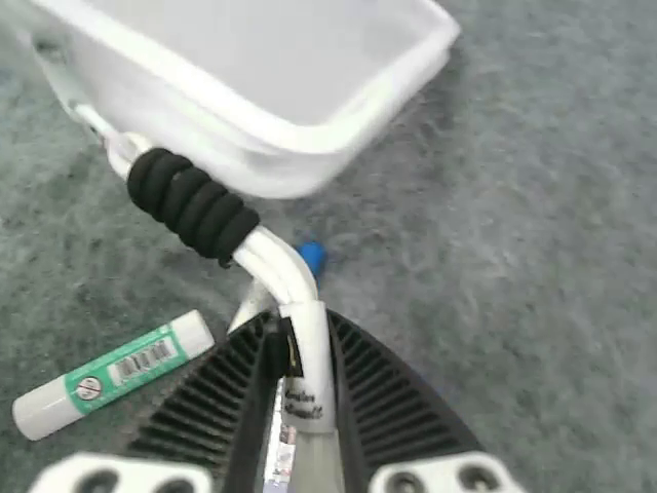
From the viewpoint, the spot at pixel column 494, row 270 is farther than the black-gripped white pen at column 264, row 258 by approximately 11.7 cm.
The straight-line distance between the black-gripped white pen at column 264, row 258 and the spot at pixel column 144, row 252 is 12.3 cm.
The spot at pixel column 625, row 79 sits 29.0 cm from the camera.
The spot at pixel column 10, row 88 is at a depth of 23.8 cm.
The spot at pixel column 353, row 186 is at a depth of 24.7 cm.
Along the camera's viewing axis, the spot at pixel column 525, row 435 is 22.5 cm out.
